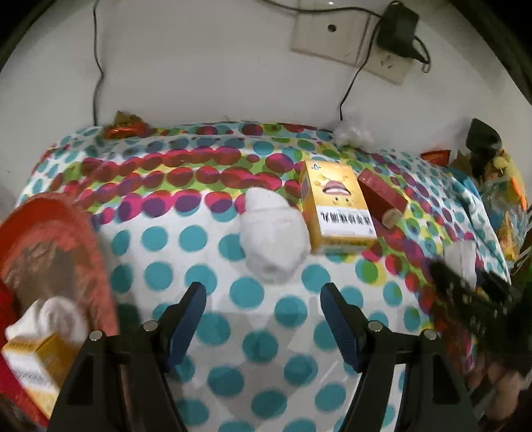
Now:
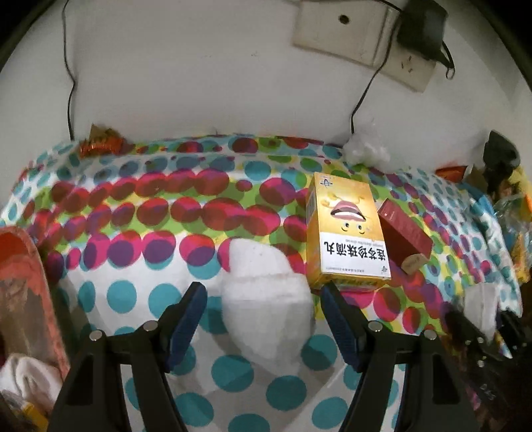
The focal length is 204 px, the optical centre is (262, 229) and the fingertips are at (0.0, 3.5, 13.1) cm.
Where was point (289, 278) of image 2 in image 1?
[290, 210]
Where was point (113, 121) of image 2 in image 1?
[136, 110]
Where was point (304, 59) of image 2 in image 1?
[300, 61]
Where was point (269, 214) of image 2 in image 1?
[273, 178]
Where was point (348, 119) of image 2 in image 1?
[337, 108]
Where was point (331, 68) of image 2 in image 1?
[322, 67]
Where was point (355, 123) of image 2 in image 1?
[343, 112]
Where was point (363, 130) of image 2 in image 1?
[350, 117]
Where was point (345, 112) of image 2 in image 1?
[335, 103]
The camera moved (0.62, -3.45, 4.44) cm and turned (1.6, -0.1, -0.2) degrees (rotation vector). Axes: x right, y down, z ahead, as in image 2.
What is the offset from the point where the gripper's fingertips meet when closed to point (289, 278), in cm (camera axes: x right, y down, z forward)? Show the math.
Match in image 1: (290, 210)
Lens distortion: small
With the camera's turn undone = (290, 210) rotated by (-1.6, 0.1, 0.2) degrees = (290, 216)
Disparity in y = 216 − 278 = -62 px
Pixels from centre = 216 − 229 = -13 px
Depth = (focal length × move down − pixels from centre × move ahead) ÷ disparity = (204 × (-3.45) − (-13) × 4.44) ÷ (-62) = (-703.8 − (-57.72)) ÷ (-62) = -646.08 ÷ (-62) = 10.4 cm
Right of the camera = (x − centre x) × depth ÷ focal length = (289 − 262) × 10.4 ÷ 204 = 1.4 cm
Down from the camera = (y − centre y) × depth ÷ focal length = (278 − 229) × 10.4 ÷ 204 = 2.5 cm
From the fingertips = (right, down, depth) − fingertips = (1.4, 2.5, 10.4) − (0.0, 3.5, 13.1) = (1.4, -1.0, -2.7) cm
Would closing now pinch that exact spot? maybe
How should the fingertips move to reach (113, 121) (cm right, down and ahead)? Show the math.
Match in image 1: (136, 110)
Lens distortion: too large to triangulate
Estimated depth ≈ 17.6 cm
Right of the camera ≈ -18.5 cm
Down from the camera ≈ -13.4 cm
From the fingertips = (right, down, depth) − fingertips = (-18.5, -13.4, 17.6) − (0.0, 3.5, 13.1) = (-18.5, -16.9, 4.5) cm
Would closing now pinch that exact spot? no
